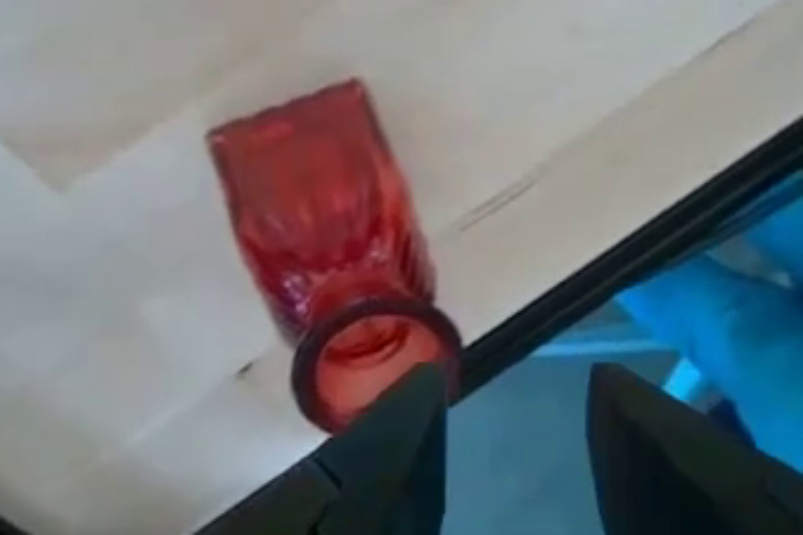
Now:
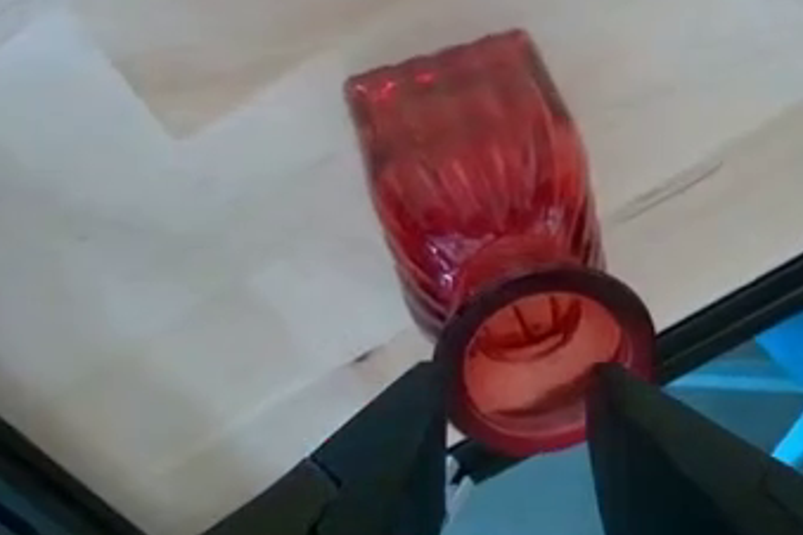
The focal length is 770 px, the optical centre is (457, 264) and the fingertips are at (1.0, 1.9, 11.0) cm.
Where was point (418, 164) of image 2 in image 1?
[269, 210]
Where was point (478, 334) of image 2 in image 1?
[325, 351]
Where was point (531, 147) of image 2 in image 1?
[364, 191]
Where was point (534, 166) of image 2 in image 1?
[366, 208]
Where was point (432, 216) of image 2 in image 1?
[283, 254]
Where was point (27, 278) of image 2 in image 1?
out of view
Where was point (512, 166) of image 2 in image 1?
[349, 208]
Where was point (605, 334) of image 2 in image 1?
[425, 343]
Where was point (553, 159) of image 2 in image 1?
[381, 200]
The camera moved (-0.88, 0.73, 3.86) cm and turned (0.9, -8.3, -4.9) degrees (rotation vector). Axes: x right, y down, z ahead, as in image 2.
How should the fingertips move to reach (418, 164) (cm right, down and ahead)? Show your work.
In image 1: (269, 210)
Lens distortion: small
Without the rotation = (269, 210) rotated by (-0.9, 8.3, 4.9) degrees = (389, 213)
Disparity in y = 213 - 164 = 49 px
Pixels from centre = 213 - 264 = -51 px
Depth = (focal length × move down - pixels from centre × move ahead) / disparity = (770 × 0.73 - (-51) × 3.86) / 49 = (562.1 - (-196.86)) / 49 = 758.96 / 49 = 15.5 cm
Right of the camera = (x - centre x) × depth / focal length = (418 - 457) × 15.5 / 770 = -0.8 cm
Down from the camera = (y - centre y) × depth / focal length = (164 - 264) × 15.5 / 770 = -2.0 cm
Offset = (right, down, depth) - fingertips = (-0.8, -2.0, 15.5) - (1.0, 1.9, 11.0) = (-1.8, -3.9, 4.5) cm
If I closed now, would that point be between the fingertips? no
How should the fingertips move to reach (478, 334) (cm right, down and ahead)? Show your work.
In image 1: (325, 351)
Lens distortion: small
Without the rotation = (325, 351) rotated by (-0.9, 8.3, 4.9) degrees = (430, 355)
Disparity in x = 430 - 478 = -48 px
Pixels from centre = 430 - 457 = -27 px
Depth = (focal length × move right - pixels from centre × move ahead) / disparity = (770 × (-0.88) - (-27) × 3.86) / (-48) = (-677.6 - (-104.22)) / (-48) = -573.38 / (-48) = 11.9 cm
Right of the camera = (x - centre x) × depth / focal length = (478 - 457) × 11.9 / 770 = 0.3 cm
Down from the camera = (y - centre y) × depth / focal length = (334 - 264) × 11.9 / 770 = 1.1 cm
Offset = (right, down, depth) - fingertips = (0.3, 1.1, 11.9) - (1.0, 1.9, 11.0) = (-0.7, -0.8, 0.9) cm
If I closed now, would that point be between the fingertips? maybe
